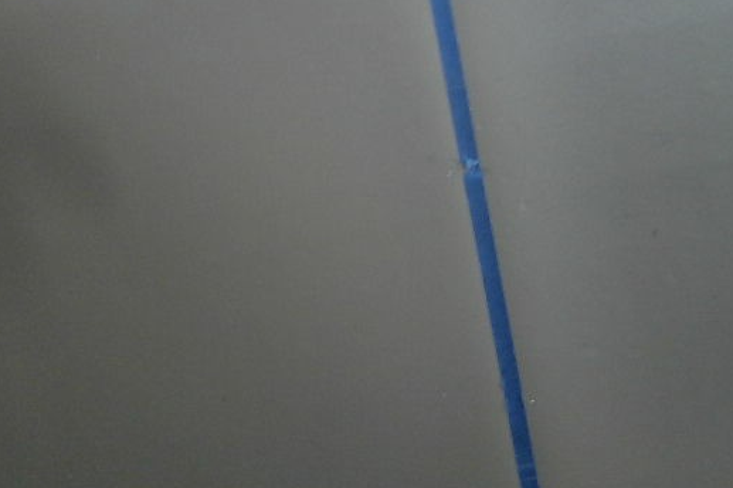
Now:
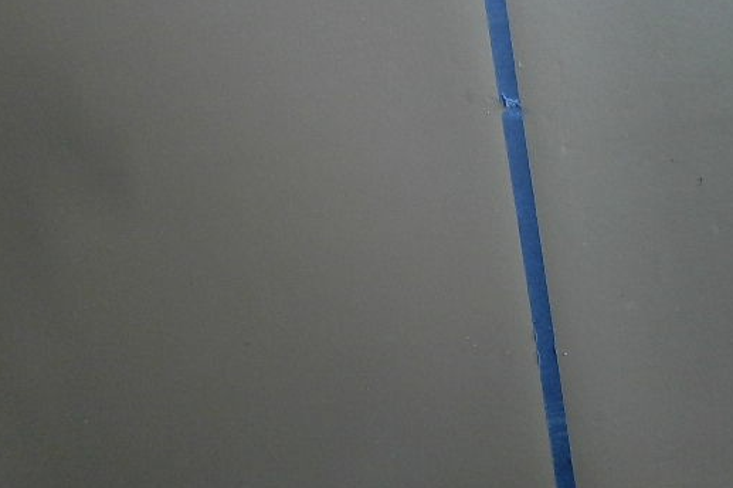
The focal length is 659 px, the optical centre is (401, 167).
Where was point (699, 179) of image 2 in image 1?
[653, 231]
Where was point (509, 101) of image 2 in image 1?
[469, 162]
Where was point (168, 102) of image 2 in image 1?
[144, 173]
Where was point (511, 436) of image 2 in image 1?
[482, 482]
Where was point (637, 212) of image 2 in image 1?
[595, 264]
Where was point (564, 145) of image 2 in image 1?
[524, 203]
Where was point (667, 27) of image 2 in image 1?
[616, 90]
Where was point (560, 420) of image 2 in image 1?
[529, 466]
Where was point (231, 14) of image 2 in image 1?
[203, 88]
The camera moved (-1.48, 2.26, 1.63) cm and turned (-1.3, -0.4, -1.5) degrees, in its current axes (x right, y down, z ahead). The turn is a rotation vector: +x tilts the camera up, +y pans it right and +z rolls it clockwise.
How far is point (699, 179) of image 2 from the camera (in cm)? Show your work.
Match in image 1: (653, 231)
Lens distortion: small
Corrected for the turn = (653, 231) rotated by (1.3, 0.4, 1.5) degrees = (656, 223)
Shift in y = 223 - 179 = 44 px
Pixels from centre = 223 - 167 = 56 px
Depth = (focal length × move down - pixels from centre × move ahead) / shift = (659 × 2.26 - 56 × 1.63) / 44 = (1489.34 - 91.28) / 44 = 1398.06 / 44 = 31.8 cm
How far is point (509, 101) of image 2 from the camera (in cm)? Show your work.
Match in image 1: (469, 162)
Lens distortion: small
Corrected for the turn = (469, 162) rotated by (1.3, 0.4, 1.5) degrees = (474, 149)
Shift in y = 149 - 101 = 48 px
Pixels from centre = 149 - 167 = -18 px
Depth = (focal length × move down - pixels from centre × move ahead) / shift = (659 × 2.26 - (-18) × 1.63) / 48 = (1489.34 - (-29.34)) / 48 = 1518.68 / 48 = 31.6 cm
